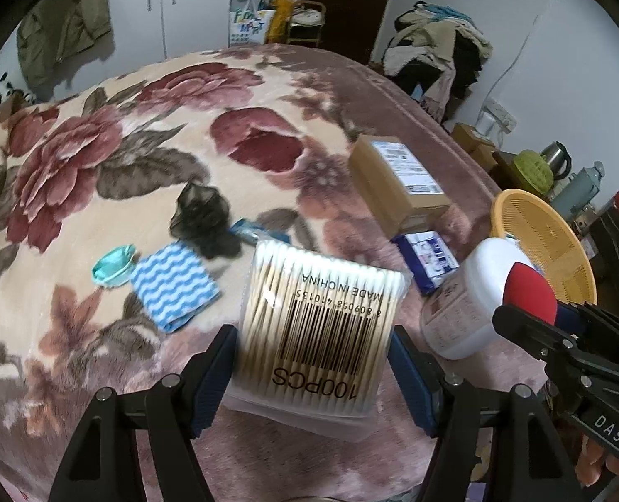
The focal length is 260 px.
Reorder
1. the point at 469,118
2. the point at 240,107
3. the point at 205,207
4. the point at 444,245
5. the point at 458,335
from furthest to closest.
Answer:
the point at 469,118
the point at 240,107
the point at 444,245
the point at 205,207
the point at 458,335

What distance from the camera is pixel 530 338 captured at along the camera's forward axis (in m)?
0.09

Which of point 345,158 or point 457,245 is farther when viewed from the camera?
point 345,158

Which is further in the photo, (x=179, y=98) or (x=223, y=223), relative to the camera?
(x=179, y=98)

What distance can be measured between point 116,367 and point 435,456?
33.6 cm

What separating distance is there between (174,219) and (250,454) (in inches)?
11.05

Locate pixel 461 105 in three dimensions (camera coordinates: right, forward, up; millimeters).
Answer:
(1069, 1370, 1059)

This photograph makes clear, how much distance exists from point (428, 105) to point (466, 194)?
47.78 inches

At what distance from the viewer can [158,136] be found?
0.45 metres

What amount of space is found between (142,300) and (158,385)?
0.23 metres

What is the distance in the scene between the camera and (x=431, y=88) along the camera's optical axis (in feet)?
3.91

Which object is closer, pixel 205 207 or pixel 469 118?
pixel 205 207

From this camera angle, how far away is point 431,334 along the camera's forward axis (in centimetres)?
27.8

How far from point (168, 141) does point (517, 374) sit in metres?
0.76

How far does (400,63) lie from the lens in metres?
1.18

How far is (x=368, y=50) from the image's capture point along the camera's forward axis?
6.178ft

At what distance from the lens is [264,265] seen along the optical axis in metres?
0.11

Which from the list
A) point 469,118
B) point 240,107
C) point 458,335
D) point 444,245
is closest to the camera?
point 458,335

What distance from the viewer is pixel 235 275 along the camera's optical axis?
1.029ft

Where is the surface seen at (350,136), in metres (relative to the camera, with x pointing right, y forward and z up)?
(0.084, 0.498, 0.242)

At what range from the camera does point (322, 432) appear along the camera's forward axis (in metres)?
0.11

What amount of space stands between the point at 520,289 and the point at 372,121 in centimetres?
54.1

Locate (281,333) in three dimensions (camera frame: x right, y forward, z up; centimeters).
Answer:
(-1.2, 10.1, -3.4)
